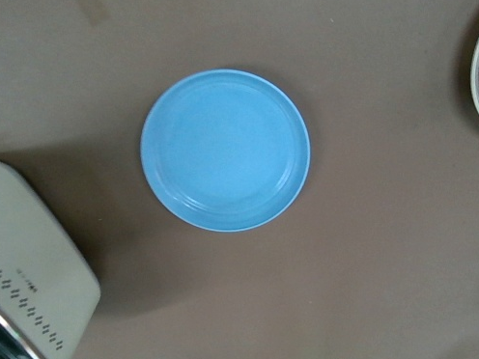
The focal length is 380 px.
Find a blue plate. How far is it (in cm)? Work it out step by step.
Pixel: (226, 153)
Edges: (141, 150), (309, 150)
Span in the image = 309 − 141 = 168 px
Actual span ≈ 19.8 cm
Distance = focal length × actual span ÷ span in the image = 380 × 19.8 ÷ 168 = 44.8 cm
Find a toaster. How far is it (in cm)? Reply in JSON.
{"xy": [15, 289], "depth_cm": 38.3}
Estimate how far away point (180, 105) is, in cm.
42.0
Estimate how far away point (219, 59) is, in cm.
41.1
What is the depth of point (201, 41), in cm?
40.2
